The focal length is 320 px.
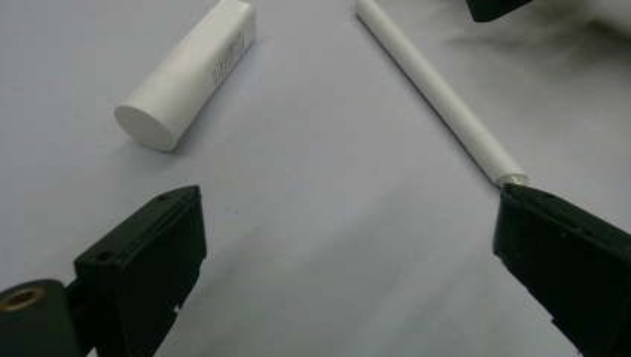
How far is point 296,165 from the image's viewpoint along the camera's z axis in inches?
5.60

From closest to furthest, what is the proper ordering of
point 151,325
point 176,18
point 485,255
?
1. point 151,325
2. point 485,255
3. point 176,18

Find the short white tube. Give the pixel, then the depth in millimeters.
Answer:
(186, 73), 134 millimeters

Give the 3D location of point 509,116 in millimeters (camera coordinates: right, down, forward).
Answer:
(105, -34, 174)

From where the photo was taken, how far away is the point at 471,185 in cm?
14.7

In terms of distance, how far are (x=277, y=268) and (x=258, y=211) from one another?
24 millimetres

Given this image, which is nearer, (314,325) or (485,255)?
(314,325)

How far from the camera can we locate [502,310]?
118 millimetres

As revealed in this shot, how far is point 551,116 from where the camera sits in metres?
0.177

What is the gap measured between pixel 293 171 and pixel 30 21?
6.63 inches

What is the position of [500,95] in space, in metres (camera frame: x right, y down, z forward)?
(0.105, -0.047, 0.182)

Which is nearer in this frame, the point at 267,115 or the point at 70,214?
the point at 70,214

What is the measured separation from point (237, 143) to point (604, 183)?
177 mm

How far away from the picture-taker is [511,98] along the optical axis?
18.1cm

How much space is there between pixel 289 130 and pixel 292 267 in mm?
65

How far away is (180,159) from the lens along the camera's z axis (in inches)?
5.41

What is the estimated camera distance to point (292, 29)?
0.193 m

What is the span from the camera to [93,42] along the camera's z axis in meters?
0.170
